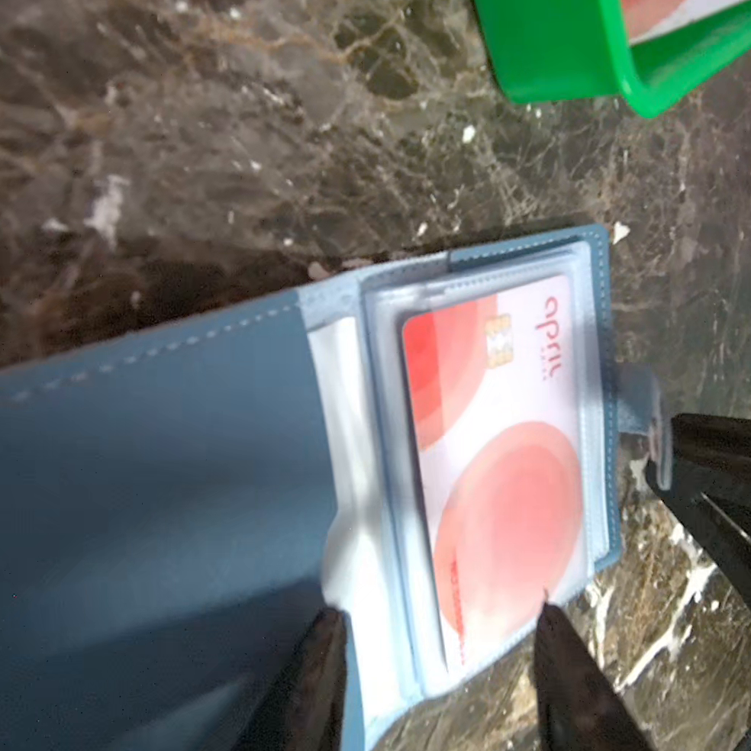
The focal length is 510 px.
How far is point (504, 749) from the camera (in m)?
0.154
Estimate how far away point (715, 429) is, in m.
0.138
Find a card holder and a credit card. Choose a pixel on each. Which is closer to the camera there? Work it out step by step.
Card holder: pixel (73, 494), depth: about 7.3 cm
Credit card: pixel (498, 469), depth: about 12.3 cm
Depths: 7.3 < 12.3
Answer: card holder
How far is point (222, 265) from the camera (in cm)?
9.2
